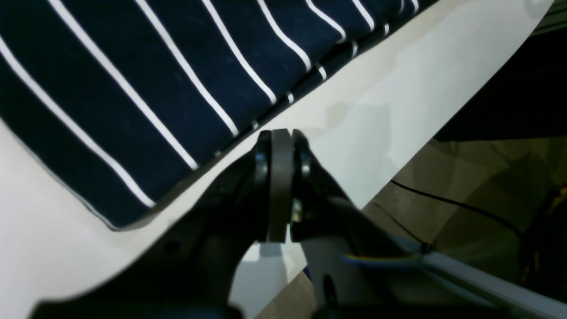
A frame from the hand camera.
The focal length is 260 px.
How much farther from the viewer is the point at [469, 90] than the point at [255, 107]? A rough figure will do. 51 mm
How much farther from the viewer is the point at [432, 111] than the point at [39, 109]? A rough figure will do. 69 mm
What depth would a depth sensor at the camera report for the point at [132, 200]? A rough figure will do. 134 mm
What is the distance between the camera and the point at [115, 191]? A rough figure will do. 132 mm
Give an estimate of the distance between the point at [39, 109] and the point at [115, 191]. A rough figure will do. 52 mm
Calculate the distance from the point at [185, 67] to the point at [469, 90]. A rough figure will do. 206 mm
